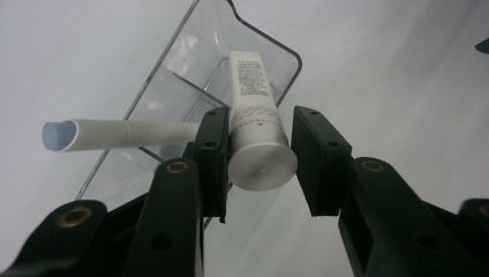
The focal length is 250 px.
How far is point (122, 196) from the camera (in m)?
0.23
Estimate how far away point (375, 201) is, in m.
0.06
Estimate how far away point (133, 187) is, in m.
0.23
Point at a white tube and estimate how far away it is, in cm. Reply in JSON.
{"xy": [76, 135], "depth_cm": 9.2}
